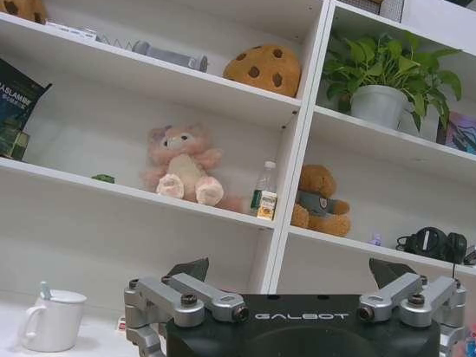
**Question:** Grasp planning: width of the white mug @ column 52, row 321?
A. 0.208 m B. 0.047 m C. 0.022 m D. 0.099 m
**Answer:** D. 0.099 m

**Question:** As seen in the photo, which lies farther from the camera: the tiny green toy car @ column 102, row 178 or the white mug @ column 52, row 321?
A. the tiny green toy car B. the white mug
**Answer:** A. the tiny green toy car

